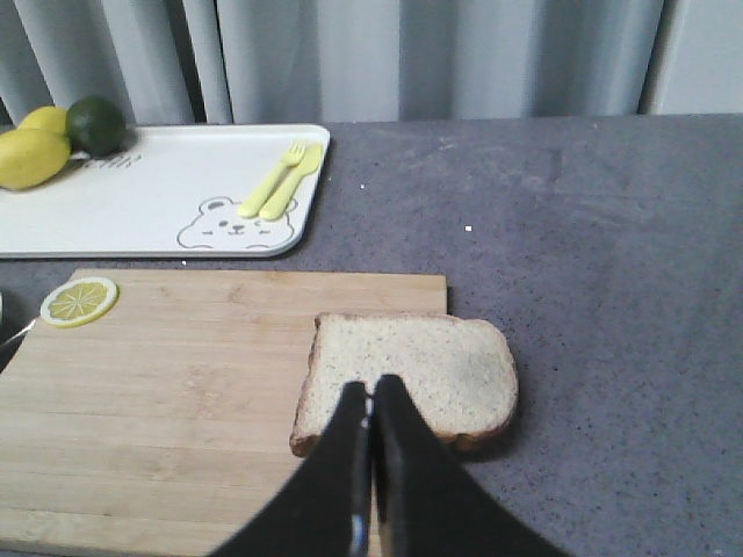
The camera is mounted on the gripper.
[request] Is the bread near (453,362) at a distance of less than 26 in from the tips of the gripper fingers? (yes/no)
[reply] yes
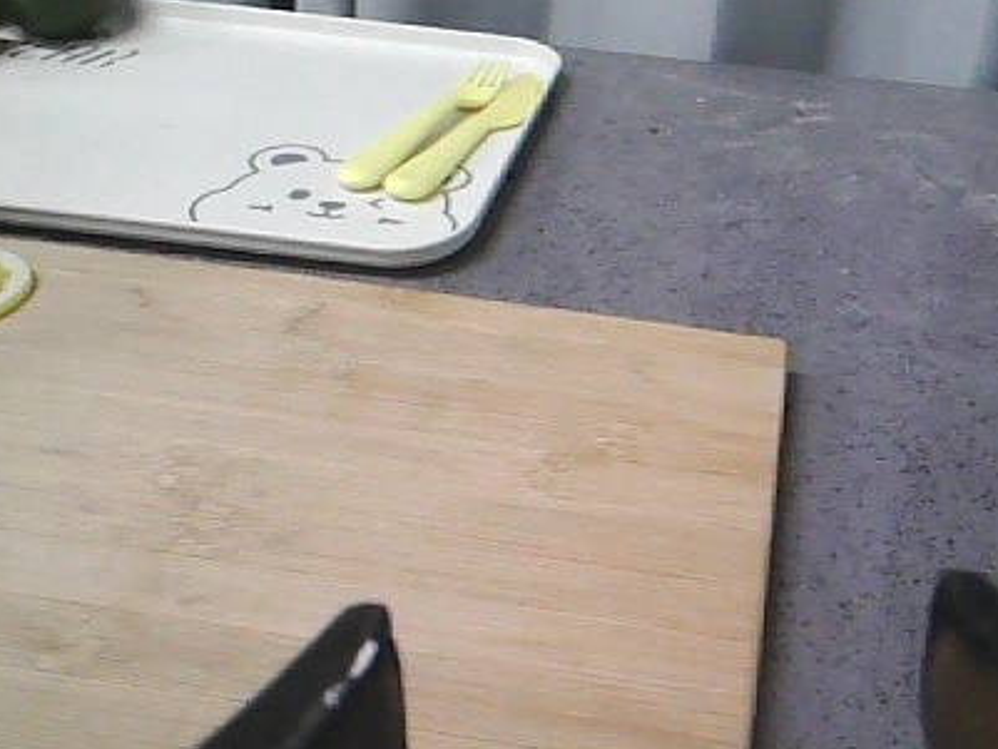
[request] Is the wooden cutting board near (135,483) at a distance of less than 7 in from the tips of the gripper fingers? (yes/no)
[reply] no
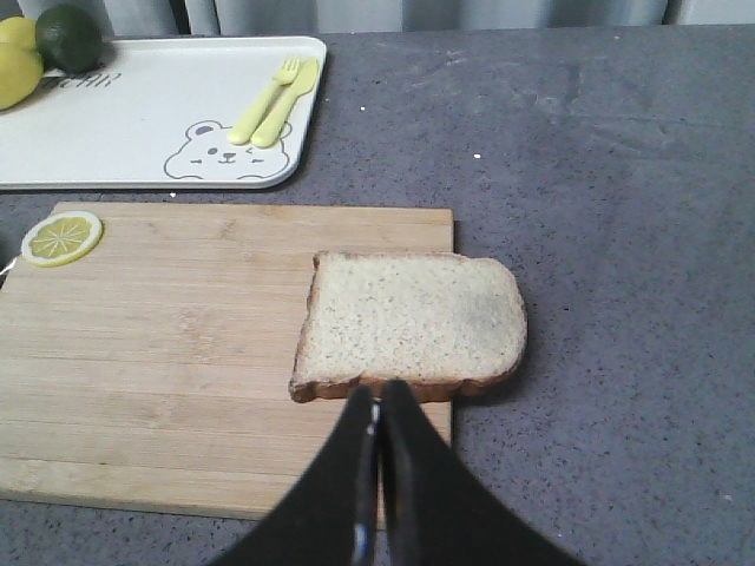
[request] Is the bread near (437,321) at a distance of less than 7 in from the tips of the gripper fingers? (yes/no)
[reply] no
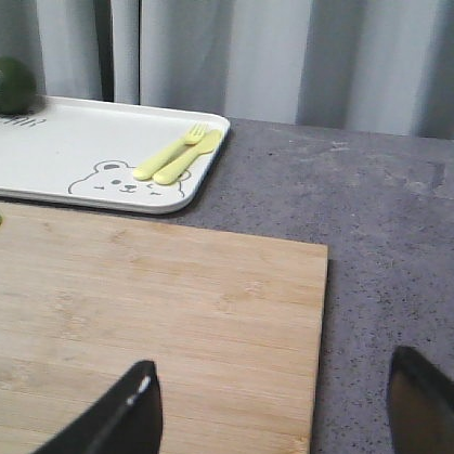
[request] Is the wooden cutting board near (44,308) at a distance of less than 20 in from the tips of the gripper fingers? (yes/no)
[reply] yes
